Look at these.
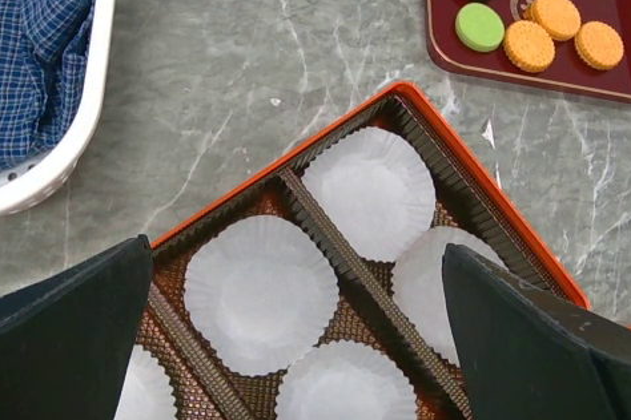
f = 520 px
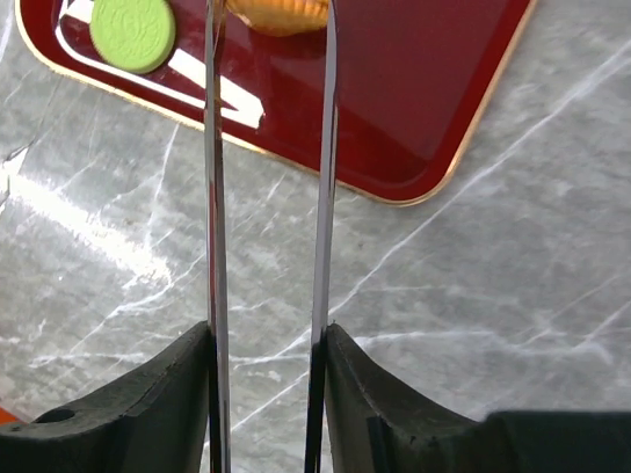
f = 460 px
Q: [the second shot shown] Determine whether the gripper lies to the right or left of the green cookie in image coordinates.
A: Right
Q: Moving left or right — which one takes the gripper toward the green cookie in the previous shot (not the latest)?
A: Right
